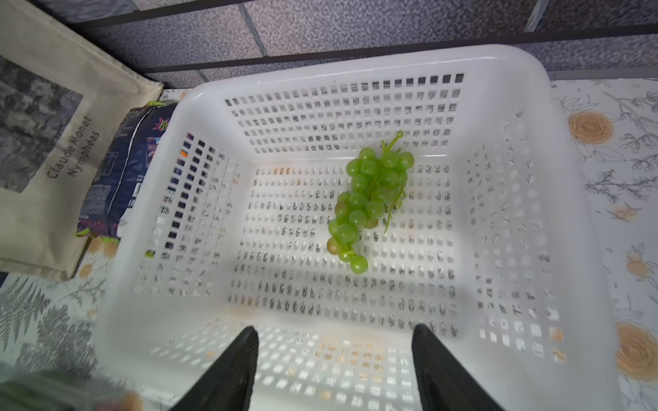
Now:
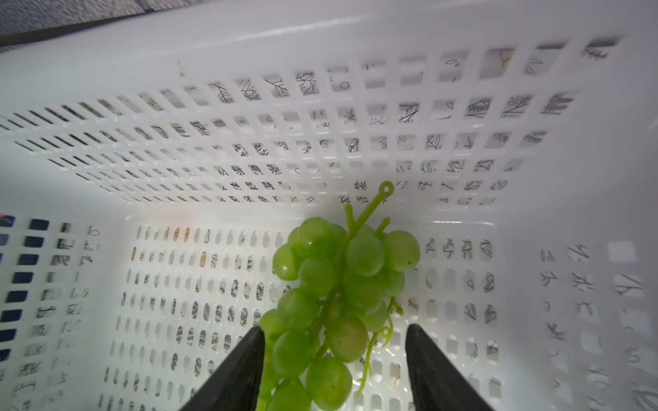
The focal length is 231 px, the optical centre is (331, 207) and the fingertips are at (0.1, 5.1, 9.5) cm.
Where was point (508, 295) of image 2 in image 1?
[456, 187]
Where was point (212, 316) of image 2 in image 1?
[305, 208]
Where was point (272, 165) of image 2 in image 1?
[344, 123]
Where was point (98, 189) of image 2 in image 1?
[247, 143]
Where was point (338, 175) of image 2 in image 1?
[370, 130]
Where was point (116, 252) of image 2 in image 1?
[246, 181]
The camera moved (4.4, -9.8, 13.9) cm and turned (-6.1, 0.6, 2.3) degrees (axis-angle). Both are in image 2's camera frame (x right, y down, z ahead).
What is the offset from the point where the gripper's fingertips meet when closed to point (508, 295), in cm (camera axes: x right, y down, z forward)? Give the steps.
In image 1: (456, 187)
Lens distortion: small
Without the rotation = (456, 187) rotated by (6.1, -0.6, -2.3) degrees = (453, 157)
Parallax in y = 157 − 295 = -138 px
Pixels from centre = 157 − 207 = -50 px
Depth = (focal length × move down − pixels from centre × move ahead) ÷ parallax = (231 × (-9.8) − (-50) × 13.9) ÷ (-138) = (-2263.8 − (-695)) ÷ (-138) = -1568.8 ÷ (-138) = 11.4 cm
Right of the camera ≈ 8.8 cm
Down from the camera ≈ 4.0 cm
Offset = (right, down, depth) − fingertips = (8.8, 4.0, 11.4) − (0.1, 5.1, 9.5) = (8.7, -1.1, 1.9) cm
Is that point where the fingertips would close? no
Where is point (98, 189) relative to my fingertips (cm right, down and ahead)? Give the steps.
In image 1: (247, 143)
Lens distortion: small
Without the rotation = (247, 143) rotated by (6.1, -0.6, -2.3) degrees = (238, 119)
Parallax in x = 238 − 98 = 140 px
Pixels from centre = 238 − 331 = -93 px
Depth = (focal length × move right − pixels from centre × move ahead) ÷ parallax = (231 × 4.4 − (-93) × 13.9) ÷ 140 = (1016.4 − (-1292.7)) ÷ 140 = 2309.1 ÷ 140 = 16.5 cm
Right of the camera ≈ -16.8 cm
Down from the camera ≈ -1.2 cm
Offset = (right, down, depth) − fingertips = (-16.8, -1.2, 16.5) − (0.1, 5.1, 9.5) = (-16.9, -6.3, 7.0) cm
Is that point where the fingertips would close? no
